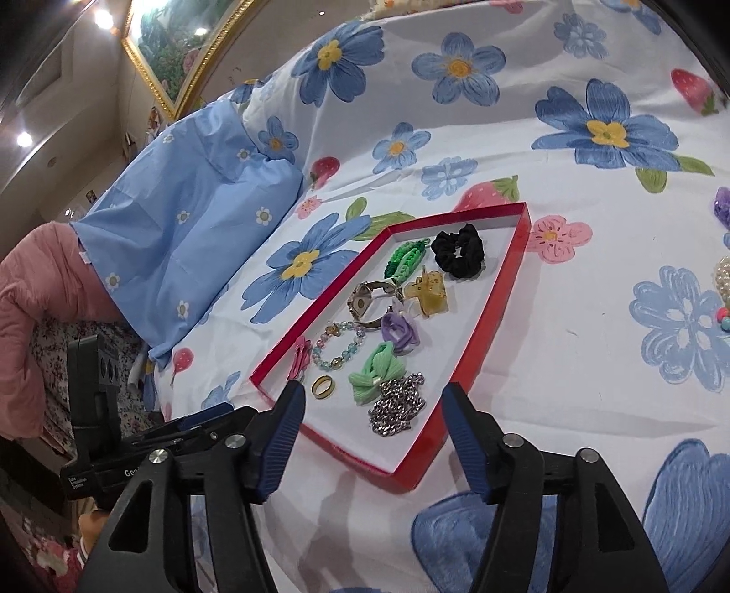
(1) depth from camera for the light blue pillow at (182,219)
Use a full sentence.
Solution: The light blue pillow at (182,219) is at a depth of 69.0 centimetres.
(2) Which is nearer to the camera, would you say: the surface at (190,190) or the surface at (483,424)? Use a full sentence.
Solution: Of the surface at (190,190) and the surface at (483,424), the lower depth value goes to the surface at (483,424).
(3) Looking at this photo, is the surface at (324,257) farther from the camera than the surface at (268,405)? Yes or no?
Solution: yes
